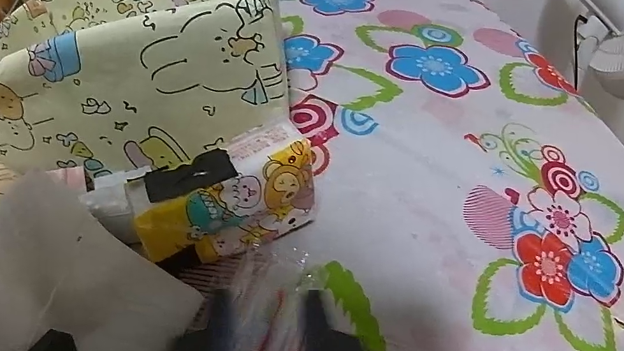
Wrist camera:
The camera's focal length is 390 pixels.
What is the longest measurement of the yellow cartoon tissue pack at (x=244, y=194)?
Answer: 71 millimeters.
How far is the pale green cartoon-print fabric box from where the picture was taken?
Answer: 154 millimeters.
